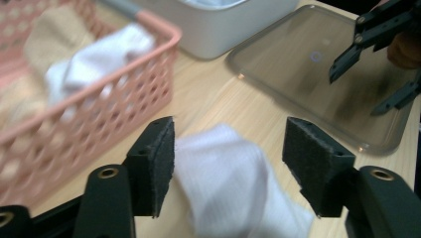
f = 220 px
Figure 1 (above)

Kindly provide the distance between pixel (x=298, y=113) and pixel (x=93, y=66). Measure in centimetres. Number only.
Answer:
22.7
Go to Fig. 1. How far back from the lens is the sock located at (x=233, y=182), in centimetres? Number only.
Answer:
18.0
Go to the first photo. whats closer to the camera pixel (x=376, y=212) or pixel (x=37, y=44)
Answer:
pixel (x=376, y=212)
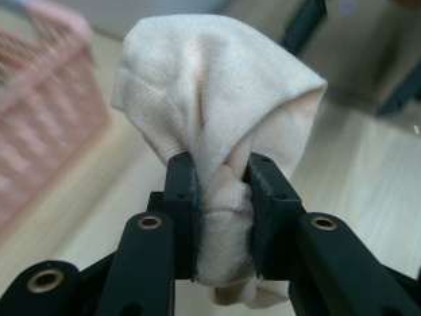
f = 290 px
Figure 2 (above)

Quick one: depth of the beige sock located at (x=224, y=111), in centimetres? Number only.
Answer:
8.8
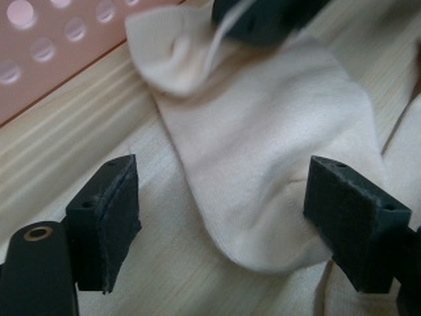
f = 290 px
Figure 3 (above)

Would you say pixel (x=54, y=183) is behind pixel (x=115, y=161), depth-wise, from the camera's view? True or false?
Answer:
True
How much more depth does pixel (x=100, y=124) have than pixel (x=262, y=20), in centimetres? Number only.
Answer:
2.1
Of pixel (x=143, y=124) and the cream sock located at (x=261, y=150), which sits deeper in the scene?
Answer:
pixel (x=143, y=124)
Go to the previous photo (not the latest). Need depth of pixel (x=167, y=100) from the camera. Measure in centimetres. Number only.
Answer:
9.9
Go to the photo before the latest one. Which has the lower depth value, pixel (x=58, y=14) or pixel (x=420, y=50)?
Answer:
pixel (x=58, y=14)
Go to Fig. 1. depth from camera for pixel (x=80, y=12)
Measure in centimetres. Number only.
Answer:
27.6
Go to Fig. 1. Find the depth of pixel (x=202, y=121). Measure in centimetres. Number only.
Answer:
24.3
